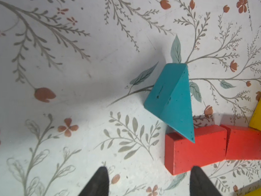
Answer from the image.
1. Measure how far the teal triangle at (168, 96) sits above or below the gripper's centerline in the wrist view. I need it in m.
up 0.024 m
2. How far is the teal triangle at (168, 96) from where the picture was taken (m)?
~0.118 m
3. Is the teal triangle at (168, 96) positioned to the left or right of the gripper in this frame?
right
